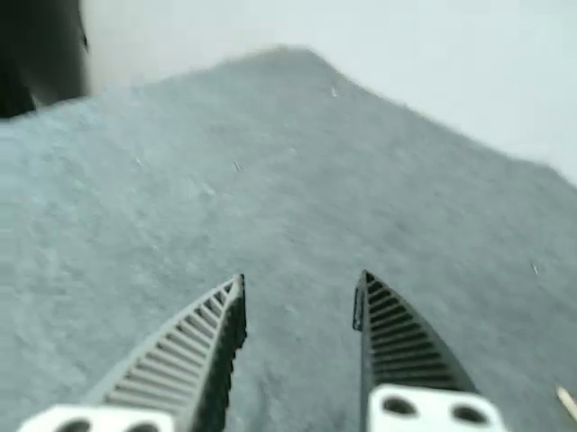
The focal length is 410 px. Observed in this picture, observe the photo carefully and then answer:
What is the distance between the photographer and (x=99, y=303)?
220 millimetres

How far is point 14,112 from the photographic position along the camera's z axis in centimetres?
95.4

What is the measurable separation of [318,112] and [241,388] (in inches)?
9.70

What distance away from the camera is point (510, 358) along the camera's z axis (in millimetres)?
227

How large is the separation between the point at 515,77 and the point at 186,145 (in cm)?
31.9

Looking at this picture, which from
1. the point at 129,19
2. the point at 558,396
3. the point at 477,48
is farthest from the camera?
the point at 129,19

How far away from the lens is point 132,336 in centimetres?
21.0

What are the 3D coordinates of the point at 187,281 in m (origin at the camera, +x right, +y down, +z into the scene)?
(-0.056, 0.032, 0.230)

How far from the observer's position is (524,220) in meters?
0.304

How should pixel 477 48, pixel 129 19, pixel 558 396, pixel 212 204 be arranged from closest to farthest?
pixel 558 396
pixel 212 204
pixel 477 48
pixel 129 19

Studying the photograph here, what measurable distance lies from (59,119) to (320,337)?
0.867ft

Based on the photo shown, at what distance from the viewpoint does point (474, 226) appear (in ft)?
0.956

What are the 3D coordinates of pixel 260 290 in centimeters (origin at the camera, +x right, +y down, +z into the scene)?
(-1.5, 3.7, 23.1)

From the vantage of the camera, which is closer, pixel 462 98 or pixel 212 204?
pixel 212 204

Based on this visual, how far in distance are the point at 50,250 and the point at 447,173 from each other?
0.287 m

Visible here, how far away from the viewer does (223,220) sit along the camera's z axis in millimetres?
263

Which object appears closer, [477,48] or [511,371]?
[511,371]

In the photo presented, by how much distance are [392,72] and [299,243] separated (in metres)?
0.301

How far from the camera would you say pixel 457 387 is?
8.2cm

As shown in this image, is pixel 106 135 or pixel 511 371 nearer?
pixel 511 371

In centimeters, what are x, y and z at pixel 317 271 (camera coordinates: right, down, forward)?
(1.9, 2.8, 24.6)

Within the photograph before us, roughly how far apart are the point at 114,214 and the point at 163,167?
5.2 cm

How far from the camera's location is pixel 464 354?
224mm
